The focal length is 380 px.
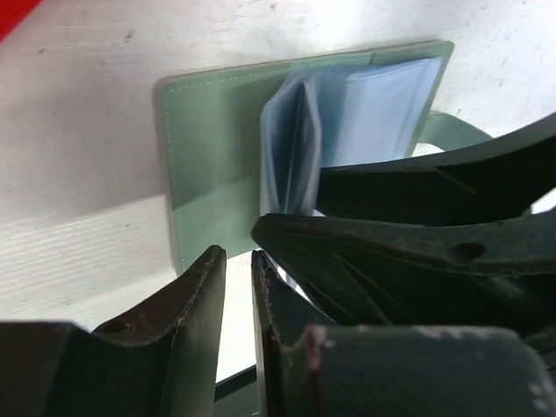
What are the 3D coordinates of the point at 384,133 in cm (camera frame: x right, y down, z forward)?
(5.9, -4.2, 21.7)

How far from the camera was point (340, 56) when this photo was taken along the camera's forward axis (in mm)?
173

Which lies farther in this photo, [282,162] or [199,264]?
[282,162]

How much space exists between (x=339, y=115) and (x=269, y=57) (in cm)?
4.6

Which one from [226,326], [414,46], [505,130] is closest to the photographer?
[414,46]

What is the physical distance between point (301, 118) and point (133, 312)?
0.12 meters

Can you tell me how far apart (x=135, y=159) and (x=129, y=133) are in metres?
0.01

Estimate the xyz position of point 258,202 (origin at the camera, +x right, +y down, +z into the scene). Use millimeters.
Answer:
(-10, -3, 201)

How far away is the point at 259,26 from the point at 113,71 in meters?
0.06

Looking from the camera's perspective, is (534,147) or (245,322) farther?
(245,322)

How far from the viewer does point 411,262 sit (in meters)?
0.12

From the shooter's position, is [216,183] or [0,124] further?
[216,183]

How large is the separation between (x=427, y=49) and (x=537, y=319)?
6.00 inches

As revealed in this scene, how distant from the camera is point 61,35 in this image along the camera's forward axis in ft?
0.35

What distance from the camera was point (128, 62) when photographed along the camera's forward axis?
0.12m

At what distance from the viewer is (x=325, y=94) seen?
7.09 inches

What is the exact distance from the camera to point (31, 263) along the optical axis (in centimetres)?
14.6

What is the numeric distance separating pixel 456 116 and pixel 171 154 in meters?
0.19

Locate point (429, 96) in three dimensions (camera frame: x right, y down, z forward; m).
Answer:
(0.087, -0.065, 0.228)

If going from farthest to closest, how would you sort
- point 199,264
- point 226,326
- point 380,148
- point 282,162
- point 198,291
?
point 226,326 → point 380,148 → point 282,162 → point 199,264 → point 198,291

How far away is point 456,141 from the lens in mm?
254

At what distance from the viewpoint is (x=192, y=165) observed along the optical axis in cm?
16.3

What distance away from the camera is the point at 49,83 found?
114 mm
